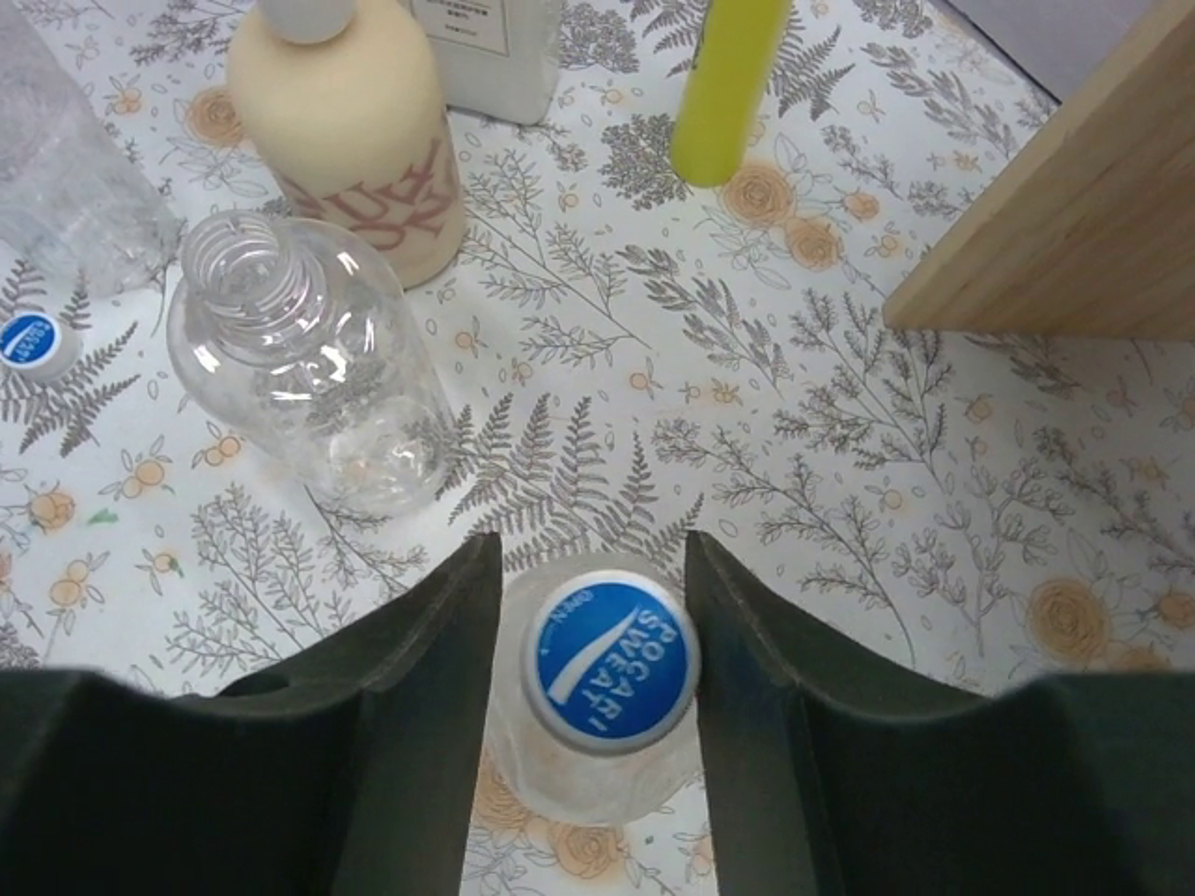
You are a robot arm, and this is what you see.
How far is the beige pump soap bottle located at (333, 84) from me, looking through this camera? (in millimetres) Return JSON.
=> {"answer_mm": 252}
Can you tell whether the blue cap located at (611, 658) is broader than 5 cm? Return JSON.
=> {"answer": false}
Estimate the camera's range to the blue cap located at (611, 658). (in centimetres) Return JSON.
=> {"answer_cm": 11.8}
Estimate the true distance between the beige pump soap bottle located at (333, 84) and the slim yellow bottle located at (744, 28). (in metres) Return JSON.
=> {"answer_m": 0.167}
